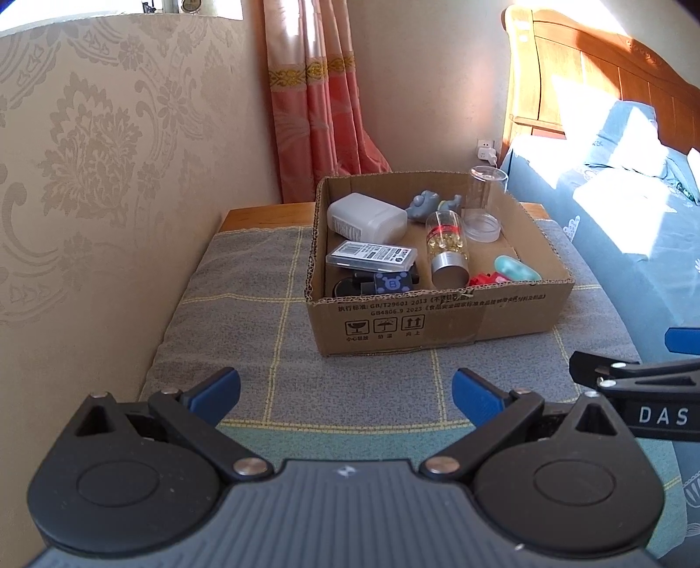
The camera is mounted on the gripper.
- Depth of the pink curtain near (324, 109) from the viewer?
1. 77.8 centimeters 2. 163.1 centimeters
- 1
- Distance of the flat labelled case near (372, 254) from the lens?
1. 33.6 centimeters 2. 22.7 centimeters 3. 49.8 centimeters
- 1
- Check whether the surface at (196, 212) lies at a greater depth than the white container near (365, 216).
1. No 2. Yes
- 2
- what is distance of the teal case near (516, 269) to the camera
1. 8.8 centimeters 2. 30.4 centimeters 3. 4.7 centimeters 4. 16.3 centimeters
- 2
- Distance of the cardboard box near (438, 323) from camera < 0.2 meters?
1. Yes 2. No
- 2
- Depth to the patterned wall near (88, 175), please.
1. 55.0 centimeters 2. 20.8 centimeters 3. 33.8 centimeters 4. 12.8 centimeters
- 2
